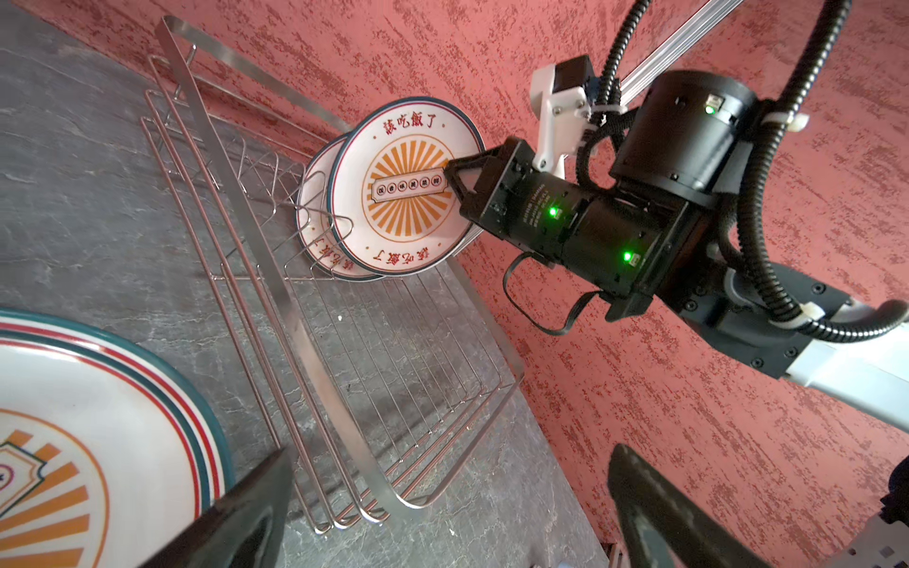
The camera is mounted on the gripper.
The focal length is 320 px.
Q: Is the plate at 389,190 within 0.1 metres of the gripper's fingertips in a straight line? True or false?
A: false
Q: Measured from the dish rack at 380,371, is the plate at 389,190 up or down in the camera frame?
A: up
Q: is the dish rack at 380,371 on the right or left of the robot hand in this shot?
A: left
